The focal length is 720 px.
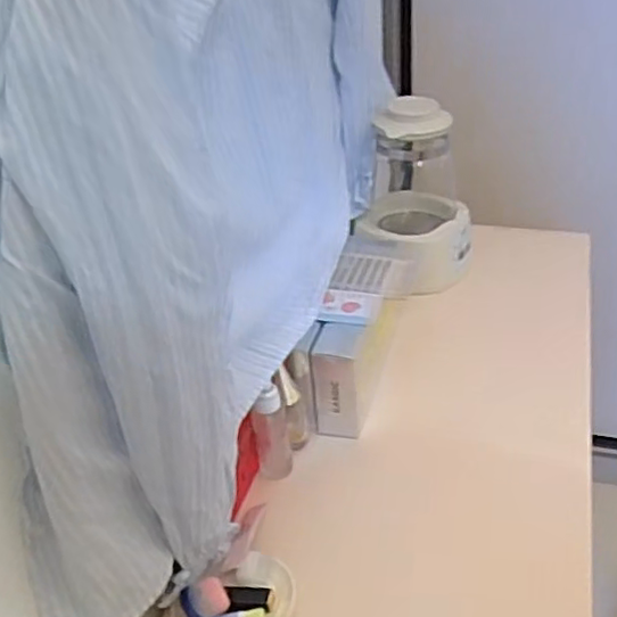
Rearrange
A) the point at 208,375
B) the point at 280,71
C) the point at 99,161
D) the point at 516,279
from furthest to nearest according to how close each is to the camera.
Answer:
the point at 516,279 > the point at 280,71 > the point at 208,375 > the point at 99,161

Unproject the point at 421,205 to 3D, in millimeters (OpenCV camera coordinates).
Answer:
(197, -166, 1216)

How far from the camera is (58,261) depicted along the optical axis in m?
0.47

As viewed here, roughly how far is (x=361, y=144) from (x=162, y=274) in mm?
634

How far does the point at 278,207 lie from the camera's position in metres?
0.79

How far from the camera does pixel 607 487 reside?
1.66m

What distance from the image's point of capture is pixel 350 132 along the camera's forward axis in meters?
1.04

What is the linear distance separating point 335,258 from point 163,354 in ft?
1.63

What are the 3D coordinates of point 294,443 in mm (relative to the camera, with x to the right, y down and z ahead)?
(-12, 162, 848)

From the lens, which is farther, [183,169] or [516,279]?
[516,279]

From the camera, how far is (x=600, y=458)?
5.439ft

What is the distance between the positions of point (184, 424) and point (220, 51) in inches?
11.78

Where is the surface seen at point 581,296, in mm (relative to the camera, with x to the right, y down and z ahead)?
(514, -21, 1292)

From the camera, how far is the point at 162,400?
1.735 feet

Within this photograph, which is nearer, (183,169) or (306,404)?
(183,169)

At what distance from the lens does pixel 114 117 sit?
48.2 cm

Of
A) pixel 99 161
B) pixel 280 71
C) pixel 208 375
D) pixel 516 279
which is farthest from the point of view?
pixel 516 279

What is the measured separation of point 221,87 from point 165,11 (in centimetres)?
10.4

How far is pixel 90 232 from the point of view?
1.563 ft

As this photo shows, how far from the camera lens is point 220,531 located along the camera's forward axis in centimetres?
63.8

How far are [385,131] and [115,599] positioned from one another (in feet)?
2.42

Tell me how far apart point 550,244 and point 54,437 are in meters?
1.01
